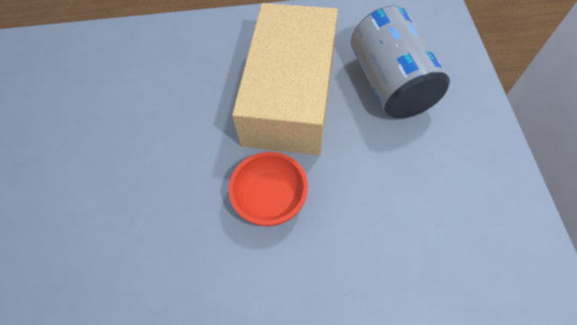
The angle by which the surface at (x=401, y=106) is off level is 90 degrees.
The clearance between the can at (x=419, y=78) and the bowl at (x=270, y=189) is 4 inches.
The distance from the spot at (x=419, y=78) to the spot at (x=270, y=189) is 7 inches.
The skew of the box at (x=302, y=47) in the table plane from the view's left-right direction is 81 degrees.
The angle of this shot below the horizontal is 62 degrees.
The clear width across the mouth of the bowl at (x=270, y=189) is 3 inches.
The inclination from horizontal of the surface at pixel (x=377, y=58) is 55 degrees.
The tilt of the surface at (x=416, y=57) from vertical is 90 degrees.
